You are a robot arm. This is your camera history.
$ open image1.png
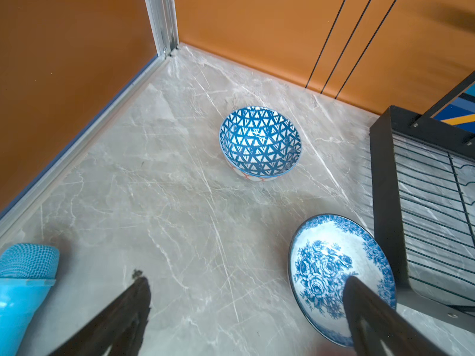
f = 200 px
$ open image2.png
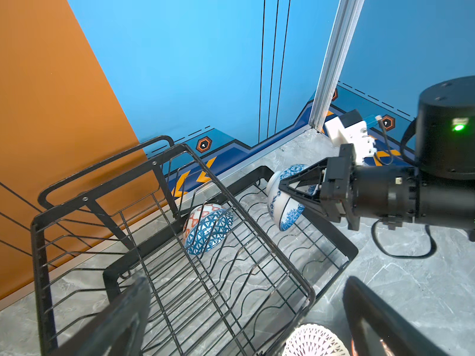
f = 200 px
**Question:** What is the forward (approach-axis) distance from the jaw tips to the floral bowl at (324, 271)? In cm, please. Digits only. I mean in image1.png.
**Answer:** 11.5

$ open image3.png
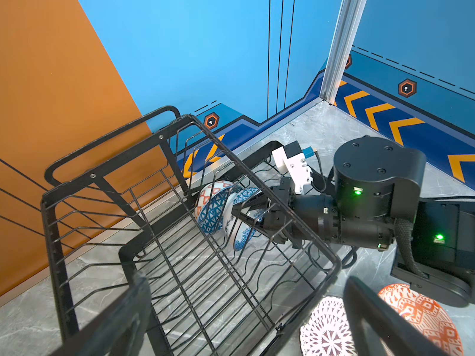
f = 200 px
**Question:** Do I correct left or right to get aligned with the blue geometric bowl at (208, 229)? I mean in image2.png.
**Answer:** left

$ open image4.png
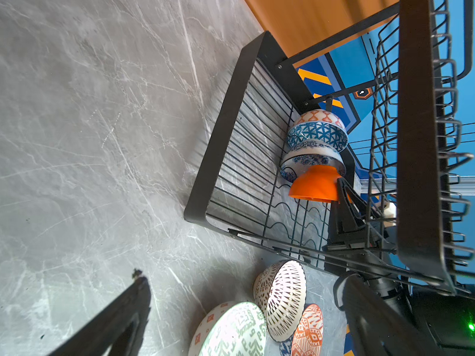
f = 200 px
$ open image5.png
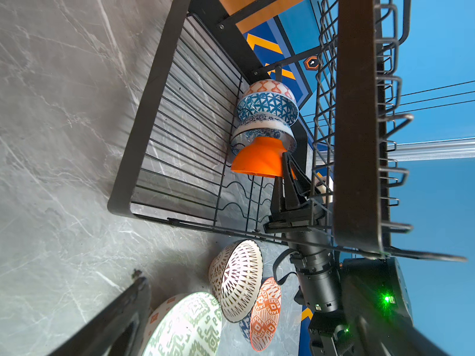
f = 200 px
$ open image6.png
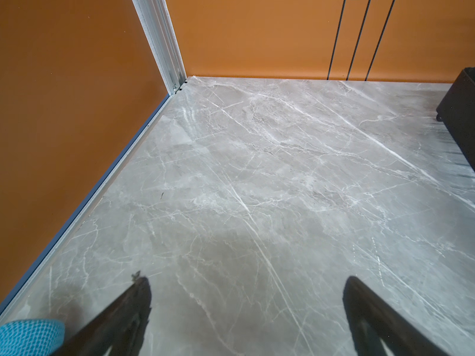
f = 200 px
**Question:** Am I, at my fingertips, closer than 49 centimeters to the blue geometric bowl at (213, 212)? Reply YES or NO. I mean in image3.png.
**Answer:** YES

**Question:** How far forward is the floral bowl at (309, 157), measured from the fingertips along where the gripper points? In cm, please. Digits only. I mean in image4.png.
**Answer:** 26.6

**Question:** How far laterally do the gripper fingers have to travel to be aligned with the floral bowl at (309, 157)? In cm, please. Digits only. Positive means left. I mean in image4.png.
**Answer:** -11.2

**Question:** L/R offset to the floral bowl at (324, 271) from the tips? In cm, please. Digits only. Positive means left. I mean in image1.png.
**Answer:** -10.1

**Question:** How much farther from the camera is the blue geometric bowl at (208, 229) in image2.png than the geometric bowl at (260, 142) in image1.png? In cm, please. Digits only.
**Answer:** 5.4

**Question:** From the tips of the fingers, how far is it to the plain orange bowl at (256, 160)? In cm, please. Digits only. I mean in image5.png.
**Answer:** 21.0

